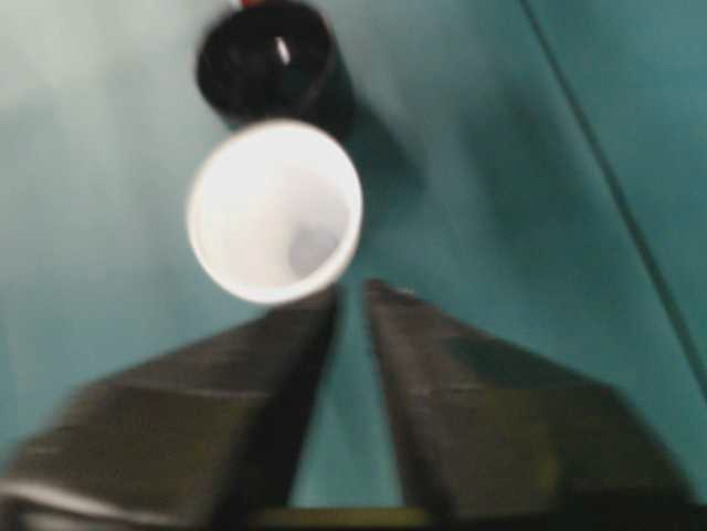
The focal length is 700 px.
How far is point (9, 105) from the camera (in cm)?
42.9
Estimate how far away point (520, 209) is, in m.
0.35
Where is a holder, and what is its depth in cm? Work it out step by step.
Pixel: (271, 66)
Edge pixels: (197, 56), (346, 73)
Apparent size = √((346 - 197)² + (73 - 56)²) = 150 px
Physical size ≈ 7.5 cm
Depth = focal length · physical size / apparent size = 700 · 7.5 / 150 = 35.0 cm
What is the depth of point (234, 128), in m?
0.35
